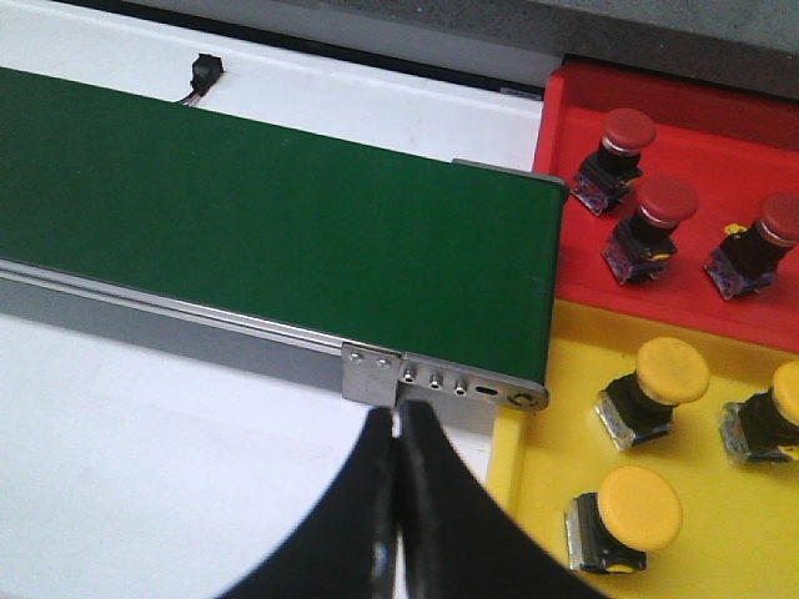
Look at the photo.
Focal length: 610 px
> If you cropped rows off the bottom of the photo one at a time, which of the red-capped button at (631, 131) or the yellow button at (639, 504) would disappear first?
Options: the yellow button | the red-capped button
the yellow button
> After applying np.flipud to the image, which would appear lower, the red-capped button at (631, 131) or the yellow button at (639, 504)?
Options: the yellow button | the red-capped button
the red-capped button
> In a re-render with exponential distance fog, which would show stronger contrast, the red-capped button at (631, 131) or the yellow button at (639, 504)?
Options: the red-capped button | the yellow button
the yellow button
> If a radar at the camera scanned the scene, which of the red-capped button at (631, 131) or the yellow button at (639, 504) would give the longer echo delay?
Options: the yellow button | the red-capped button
the red-capped button
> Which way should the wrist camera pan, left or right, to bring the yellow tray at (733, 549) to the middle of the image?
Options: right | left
right
